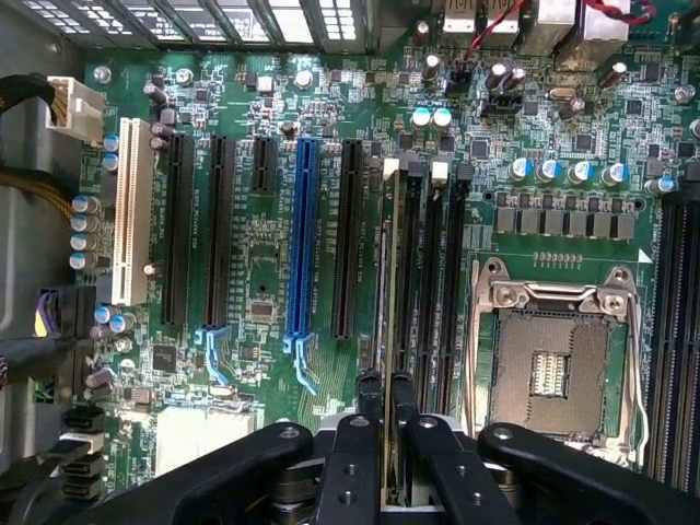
(1) depth of the silver processor socket at (552, 354)
Roughly is fine. Tell me briefly.
Solution: Its depth is about 0.19 metres.
(2) How far does the camera sit from pixel (450, 210)? Roughly is fine. Tell me briefly.
Solution: 0.20 metres.
(3) Distance of pixel (51, 164) relative to the silver processor socket at (552, 354)? Roughly is fine. Tell me briefly.
Solution: 0.25 metres or so.
(4) What's the distance from my viewpoint to pixel (454, 201)? Roughly is fine. Tell me briefly.
Solution: It's 0.19 metres away.
(5) Let me know the depth of pixel (51, 164). Roughly is fine. Tell me briefly.
Solution: 0.20 metres or so.
